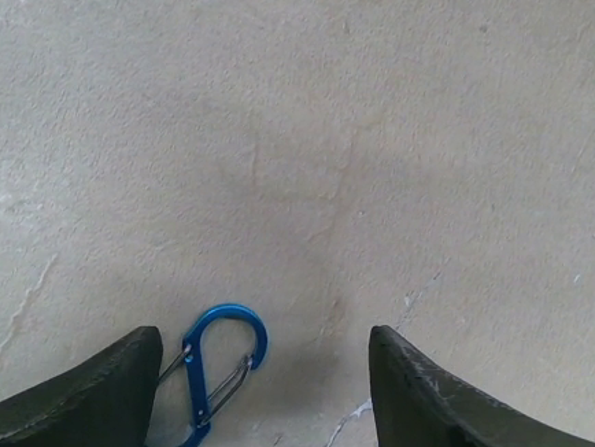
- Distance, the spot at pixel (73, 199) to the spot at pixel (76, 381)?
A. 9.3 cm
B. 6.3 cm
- B. 6.3 cm
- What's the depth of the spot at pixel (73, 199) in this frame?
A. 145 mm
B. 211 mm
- A. 145 mm
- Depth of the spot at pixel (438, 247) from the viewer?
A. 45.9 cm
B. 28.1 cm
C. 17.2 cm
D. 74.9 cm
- C. 17.2 cm
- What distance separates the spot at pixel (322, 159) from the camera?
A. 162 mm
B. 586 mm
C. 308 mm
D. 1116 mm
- A. 162 mm
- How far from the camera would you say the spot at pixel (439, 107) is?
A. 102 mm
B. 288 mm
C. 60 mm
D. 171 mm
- D. 171 mm
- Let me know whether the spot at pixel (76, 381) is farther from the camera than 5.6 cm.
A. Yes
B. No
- A. Yes
